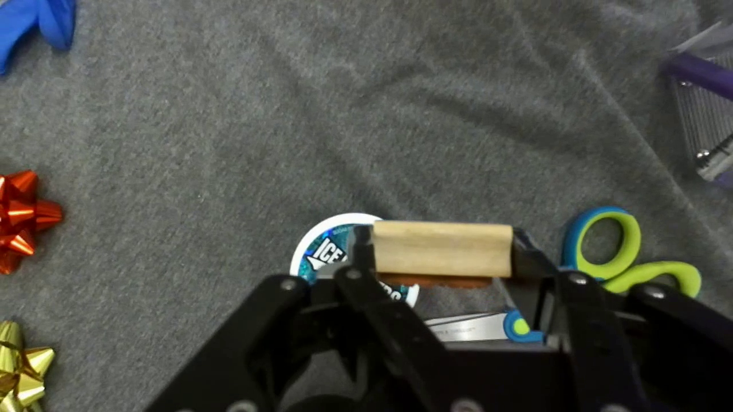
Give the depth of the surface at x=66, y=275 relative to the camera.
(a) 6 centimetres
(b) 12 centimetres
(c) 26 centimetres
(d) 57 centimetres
(c) 26 centimetres
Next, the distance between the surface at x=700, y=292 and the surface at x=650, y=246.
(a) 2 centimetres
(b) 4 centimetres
(b) 4 centimetres
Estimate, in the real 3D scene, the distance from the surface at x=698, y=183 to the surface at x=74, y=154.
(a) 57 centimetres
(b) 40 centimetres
(b) 40 centimetres
